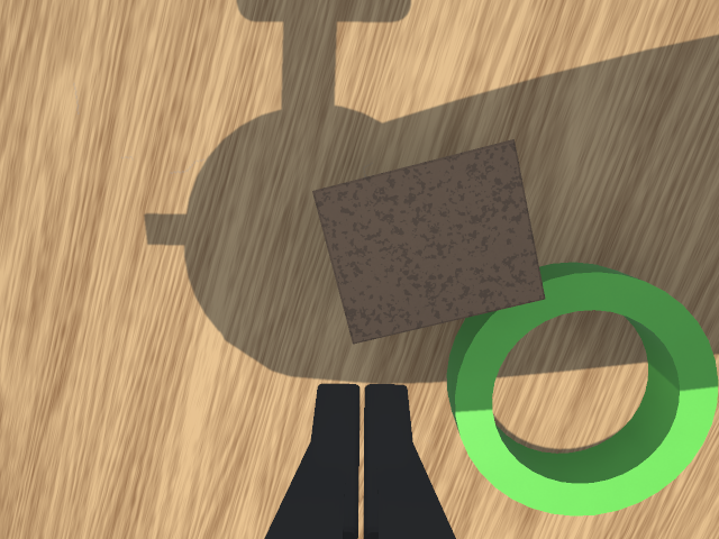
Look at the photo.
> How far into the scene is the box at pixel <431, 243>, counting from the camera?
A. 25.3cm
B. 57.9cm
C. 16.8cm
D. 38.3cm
C
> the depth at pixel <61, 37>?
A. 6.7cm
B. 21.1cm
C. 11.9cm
B
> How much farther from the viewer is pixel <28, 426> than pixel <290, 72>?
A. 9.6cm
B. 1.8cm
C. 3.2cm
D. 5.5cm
C
